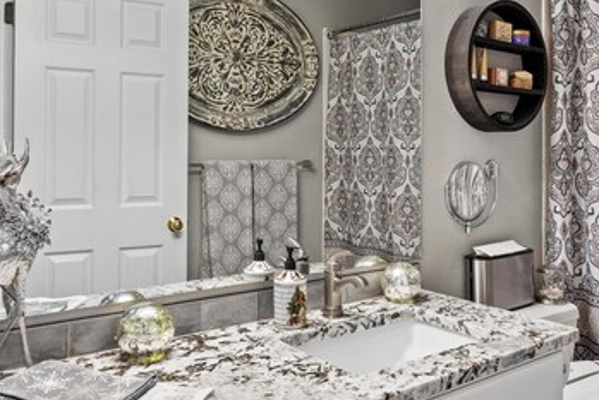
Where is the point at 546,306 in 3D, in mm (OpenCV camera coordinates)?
(922, 395, 2157)

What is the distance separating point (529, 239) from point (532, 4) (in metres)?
0.93

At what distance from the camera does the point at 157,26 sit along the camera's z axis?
142 centimetres

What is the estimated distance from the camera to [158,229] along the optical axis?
1.46 metres

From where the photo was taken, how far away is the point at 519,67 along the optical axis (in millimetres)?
2209

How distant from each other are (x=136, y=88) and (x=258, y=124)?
1.08 ft

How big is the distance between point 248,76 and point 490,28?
98cm

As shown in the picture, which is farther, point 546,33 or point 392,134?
point 546,33

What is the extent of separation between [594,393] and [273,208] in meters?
1.16

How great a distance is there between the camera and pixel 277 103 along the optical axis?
1.61 m

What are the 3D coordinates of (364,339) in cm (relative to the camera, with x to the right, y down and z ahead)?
(18, 37, 159)

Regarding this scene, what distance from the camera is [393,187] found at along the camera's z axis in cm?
186

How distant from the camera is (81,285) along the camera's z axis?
1.39 meters

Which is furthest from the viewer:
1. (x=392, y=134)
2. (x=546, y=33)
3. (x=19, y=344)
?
(x=546, y=33)

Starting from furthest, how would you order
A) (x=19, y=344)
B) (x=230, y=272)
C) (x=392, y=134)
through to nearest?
(x=392, y=134), (x=230, y=272), (x=19, y=344)

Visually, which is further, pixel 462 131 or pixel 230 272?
pixel 462 131

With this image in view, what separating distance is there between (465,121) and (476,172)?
0.63 feet

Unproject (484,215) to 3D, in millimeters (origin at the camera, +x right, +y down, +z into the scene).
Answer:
(681, 56, 2121)

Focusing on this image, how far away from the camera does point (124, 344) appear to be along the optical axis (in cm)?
131

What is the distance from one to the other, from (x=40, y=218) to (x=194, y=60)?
53 cm

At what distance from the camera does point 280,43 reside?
62.9 inches

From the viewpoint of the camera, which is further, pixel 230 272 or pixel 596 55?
pixel 596 55

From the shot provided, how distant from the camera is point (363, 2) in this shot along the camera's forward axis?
5.73 feet
